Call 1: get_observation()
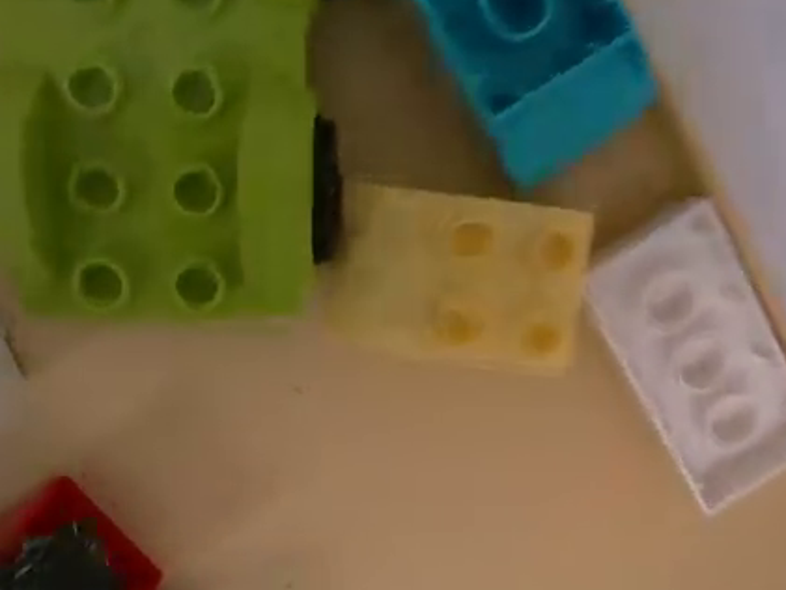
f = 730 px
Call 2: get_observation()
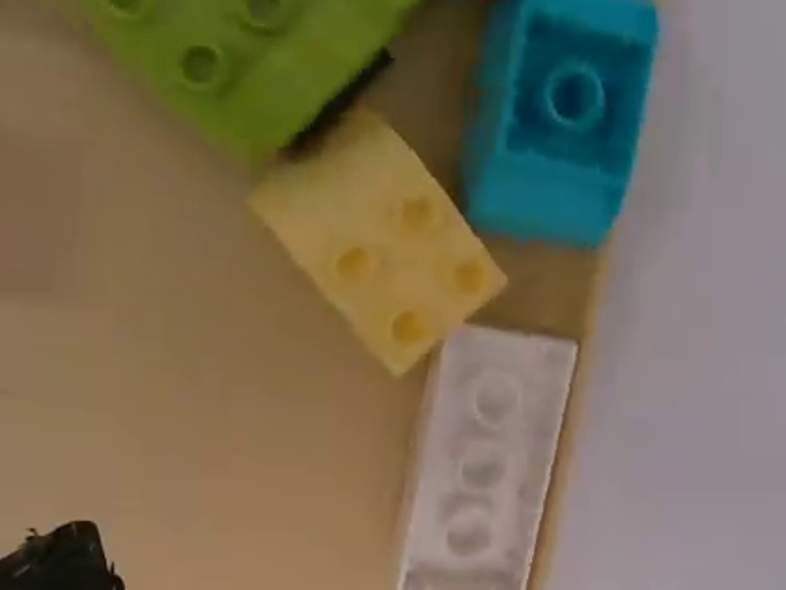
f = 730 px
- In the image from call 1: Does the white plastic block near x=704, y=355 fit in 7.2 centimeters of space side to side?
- yes
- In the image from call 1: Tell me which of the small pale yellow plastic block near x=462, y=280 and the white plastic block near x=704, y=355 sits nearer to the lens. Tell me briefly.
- Pretty sure it's the small pale yellow plastic block.
